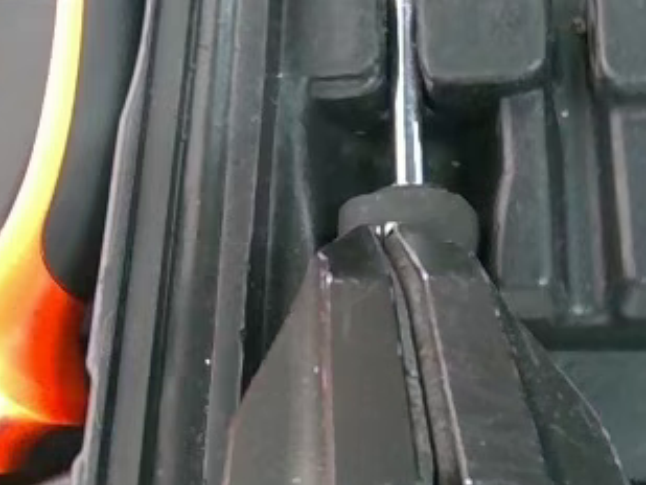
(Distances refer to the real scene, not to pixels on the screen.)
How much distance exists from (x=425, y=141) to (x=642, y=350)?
3.9 centimetres

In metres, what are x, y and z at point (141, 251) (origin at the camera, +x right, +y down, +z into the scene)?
(-0.022, 0.001, 0.102)

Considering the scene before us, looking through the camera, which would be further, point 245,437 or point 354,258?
point 354,258

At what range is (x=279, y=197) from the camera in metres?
0.104

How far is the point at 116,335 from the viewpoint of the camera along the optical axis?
0.099 m

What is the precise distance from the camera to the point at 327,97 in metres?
0.111

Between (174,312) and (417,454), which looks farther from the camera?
(174,312)

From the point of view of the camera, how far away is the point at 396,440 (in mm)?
62

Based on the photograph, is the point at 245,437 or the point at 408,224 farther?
the point at 408,224

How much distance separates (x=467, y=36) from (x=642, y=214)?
0.032 metres

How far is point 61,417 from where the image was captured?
103mm

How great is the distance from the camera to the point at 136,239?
0.103 m

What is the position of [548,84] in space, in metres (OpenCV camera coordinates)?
(0.029, -0.021, 0.107)

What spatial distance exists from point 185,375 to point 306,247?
2.2 cm

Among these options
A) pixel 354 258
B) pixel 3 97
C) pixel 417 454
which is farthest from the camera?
pixel 3 97

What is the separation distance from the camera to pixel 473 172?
11.1 centimetres

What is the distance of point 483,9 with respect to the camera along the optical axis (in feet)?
0.358

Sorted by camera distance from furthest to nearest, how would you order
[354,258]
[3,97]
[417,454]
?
1. [3,97]
2. [354,258]
3. [417,454]

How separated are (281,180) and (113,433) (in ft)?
0.120

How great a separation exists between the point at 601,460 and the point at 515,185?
0.156ft

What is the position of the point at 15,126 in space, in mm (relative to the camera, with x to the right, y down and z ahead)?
(-45, -17, 121)

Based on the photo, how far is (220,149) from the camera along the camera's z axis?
0.105m

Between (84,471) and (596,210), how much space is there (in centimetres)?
6.9
